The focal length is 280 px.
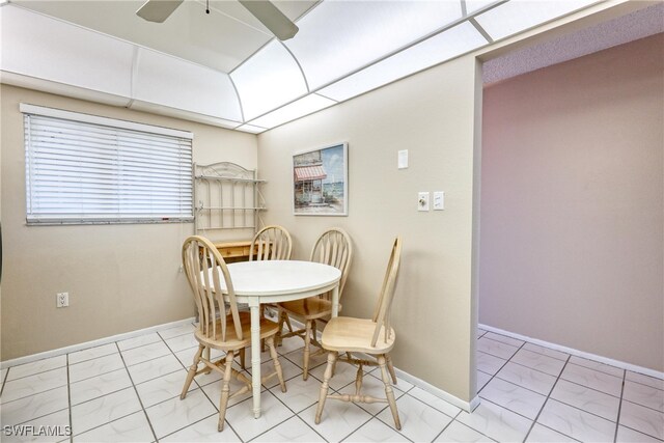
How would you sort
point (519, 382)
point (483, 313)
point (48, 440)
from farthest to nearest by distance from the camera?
point (483, 313) > point (519, 382) > point (48, 440)

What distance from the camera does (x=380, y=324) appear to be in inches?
58.7

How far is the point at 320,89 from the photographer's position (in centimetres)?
226

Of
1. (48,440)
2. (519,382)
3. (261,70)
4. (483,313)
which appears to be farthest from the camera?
(483,313)

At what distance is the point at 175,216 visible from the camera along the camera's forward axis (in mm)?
2920

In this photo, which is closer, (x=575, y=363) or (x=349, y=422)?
(x=349, y=422)

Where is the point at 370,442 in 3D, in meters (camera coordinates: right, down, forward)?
(0.20, 1.12, 1.44)

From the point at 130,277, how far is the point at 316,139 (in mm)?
2176

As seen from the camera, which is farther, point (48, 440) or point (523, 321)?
point (523, 321)

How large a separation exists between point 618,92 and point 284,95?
2566mm

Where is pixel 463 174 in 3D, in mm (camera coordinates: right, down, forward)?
(779, -277, 1687)

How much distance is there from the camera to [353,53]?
6.24ft

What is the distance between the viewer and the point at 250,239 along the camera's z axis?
11.3 feet

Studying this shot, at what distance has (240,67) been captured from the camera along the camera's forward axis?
97.0 inches

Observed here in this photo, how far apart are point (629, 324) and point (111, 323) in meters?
4.22

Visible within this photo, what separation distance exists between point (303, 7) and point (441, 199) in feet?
4.74

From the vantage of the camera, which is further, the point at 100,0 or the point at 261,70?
the point at 261,70

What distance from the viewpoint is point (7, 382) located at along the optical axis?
1.96 meters

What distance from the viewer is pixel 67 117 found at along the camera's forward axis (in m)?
2.32

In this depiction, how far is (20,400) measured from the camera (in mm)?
1766

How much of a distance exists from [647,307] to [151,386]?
11.5 ft

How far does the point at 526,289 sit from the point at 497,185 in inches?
39.7

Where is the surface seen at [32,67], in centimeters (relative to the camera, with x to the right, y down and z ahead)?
(-207, -106, 197)
